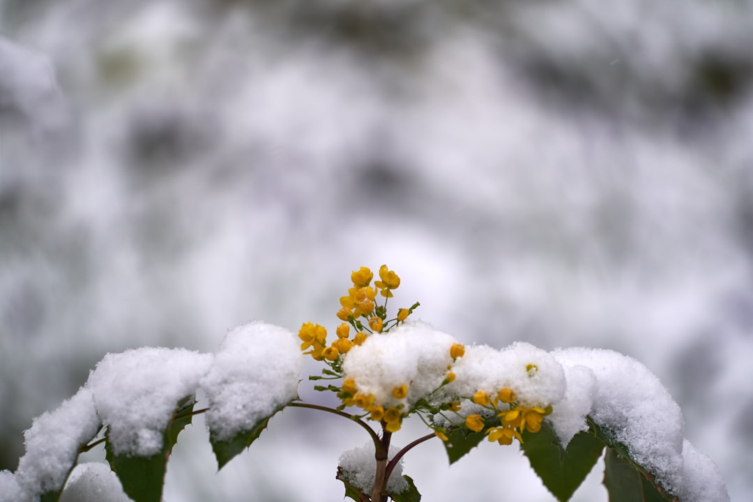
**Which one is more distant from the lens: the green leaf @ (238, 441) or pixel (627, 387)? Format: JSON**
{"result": "pixel (627, 387)"}

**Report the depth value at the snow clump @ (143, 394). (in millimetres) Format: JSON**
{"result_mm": 304}

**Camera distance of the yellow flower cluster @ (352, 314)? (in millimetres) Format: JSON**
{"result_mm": 338}

